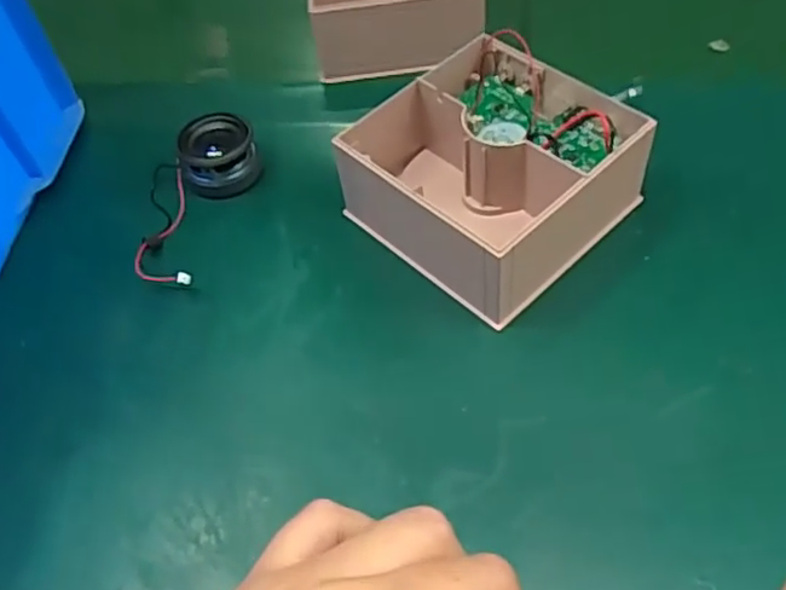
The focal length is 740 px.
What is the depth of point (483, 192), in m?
0.312
